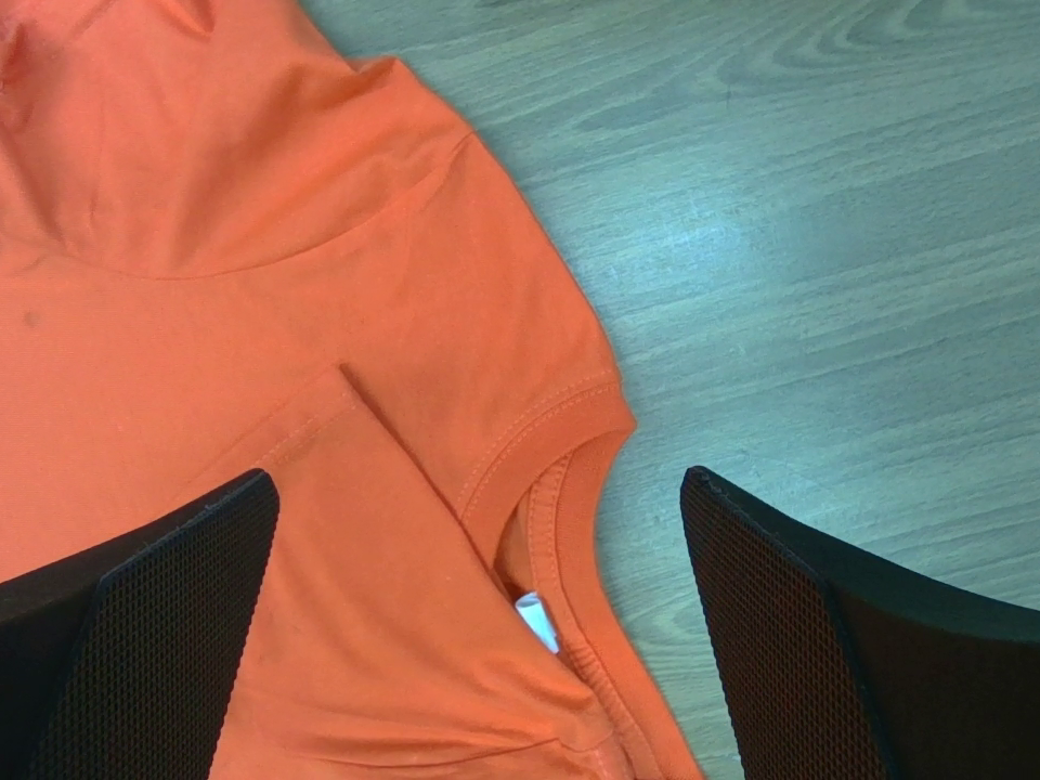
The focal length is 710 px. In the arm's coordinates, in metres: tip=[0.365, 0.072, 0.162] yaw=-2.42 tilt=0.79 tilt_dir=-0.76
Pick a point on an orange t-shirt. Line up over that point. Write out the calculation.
Orange t-shirt: pixel (250, 285)
Going straight down, the gripper lands at: (522, 415)
Offset right in the picture ≈ -0.116 m
Offset up in the picture ≈ 0.056 m
Picture right, in the arm's axes = (cos(yaw), sin(yaw)) = (cos(-2.42), sin(-2.42)) = (-0.751, -0.661)
Picture up, in the arm's axes = (-sin(yaw), cos(yaw)) = (0.661, -0.751)
Move = offset right × picture right + offset up × picture up = -0.116 × (-0.751, -0.661) + 0.056 × (0.661, -0.751) = (0.124, 0.035) m
New position = tip + move = (0.365, 0.072) + (0.124, 0.035) = (0.489, 0.107) m
Length of the move = √(0.124² + 0.035²) = 0.129 m
Already lined up (within 0.02 m)? 0.129 ≥ 0.02, so no
